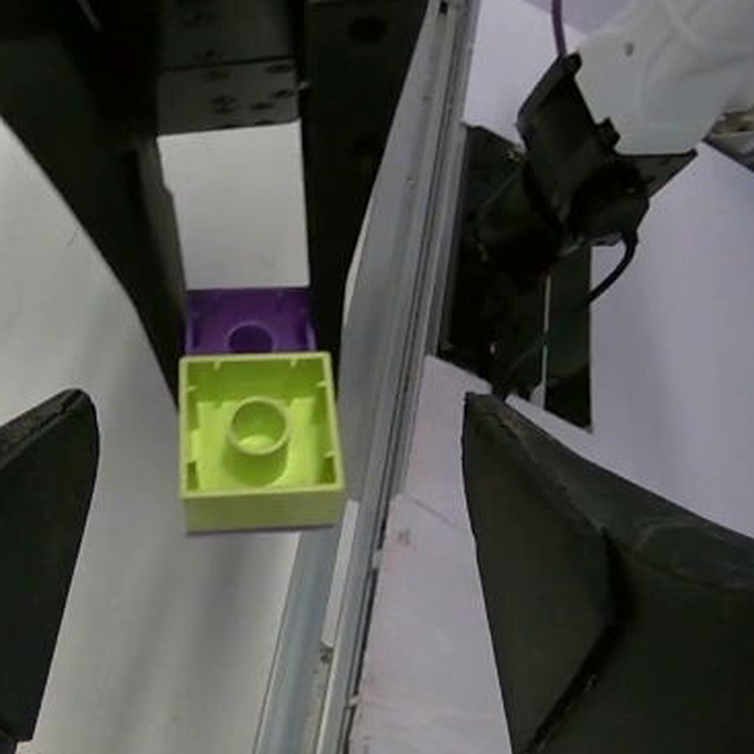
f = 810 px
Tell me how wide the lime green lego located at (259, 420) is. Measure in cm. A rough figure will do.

The lime green lego located at (259, 420) is approximately 3cm in width.

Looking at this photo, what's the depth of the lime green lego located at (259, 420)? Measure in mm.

The depth of the lime green lego located at (259, 420) is 175mm.

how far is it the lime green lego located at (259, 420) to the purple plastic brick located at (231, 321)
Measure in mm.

A straight line from the lime green lego located at (259, 420) to the purple plastic brick located at (231, 321) would be 39mm long.

